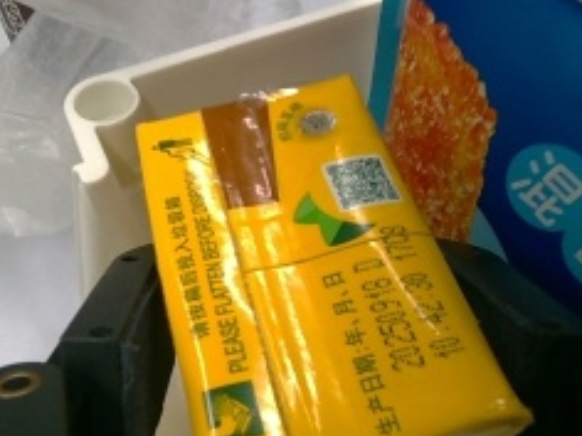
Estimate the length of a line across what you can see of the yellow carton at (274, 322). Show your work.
True size ≈ 3.9 cm
Edge pixels: (176, 343), (454, 285)
Size in pixels = √((454 - 176)² + (343 - 285)²) = 284 px
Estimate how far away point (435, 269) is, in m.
0.07
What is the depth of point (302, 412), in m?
0.07
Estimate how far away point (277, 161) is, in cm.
8.5
